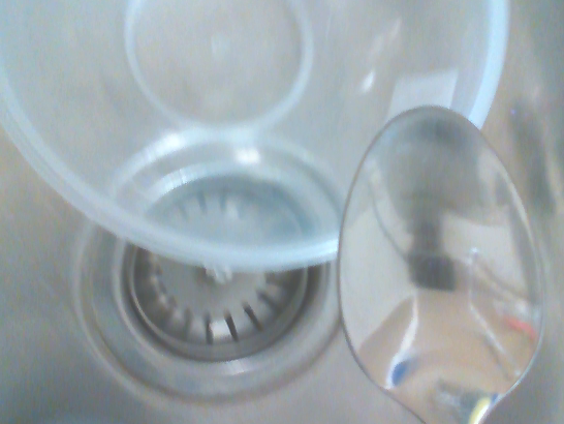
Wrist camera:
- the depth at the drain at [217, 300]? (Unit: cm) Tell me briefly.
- 26.7 cm.
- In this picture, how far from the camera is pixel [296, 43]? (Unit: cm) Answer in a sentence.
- Its depth is about 26.5 cm.
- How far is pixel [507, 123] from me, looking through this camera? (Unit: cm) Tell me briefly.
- 28.8 cm.
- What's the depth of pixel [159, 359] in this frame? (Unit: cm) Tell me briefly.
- Around 25.9 cm.
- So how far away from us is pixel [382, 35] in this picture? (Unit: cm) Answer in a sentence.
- It's about 26.8 cm away.
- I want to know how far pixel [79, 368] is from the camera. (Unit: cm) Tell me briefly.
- Maybe 25.2 cm.
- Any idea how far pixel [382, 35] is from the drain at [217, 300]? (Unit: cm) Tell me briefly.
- About 13.3 cm apart.
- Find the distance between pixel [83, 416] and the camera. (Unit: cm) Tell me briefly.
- Somewhere near 25.3 cm.
